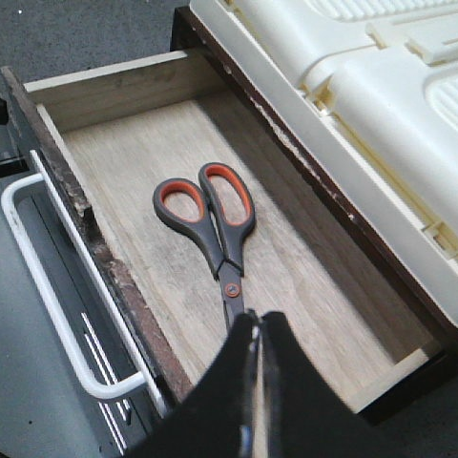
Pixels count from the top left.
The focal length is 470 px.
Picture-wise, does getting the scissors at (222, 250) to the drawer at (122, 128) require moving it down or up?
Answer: Up
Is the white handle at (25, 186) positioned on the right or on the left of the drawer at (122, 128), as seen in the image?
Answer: Left
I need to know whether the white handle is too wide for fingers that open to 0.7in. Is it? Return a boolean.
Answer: True
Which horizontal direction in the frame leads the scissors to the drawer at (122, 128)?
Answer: Left
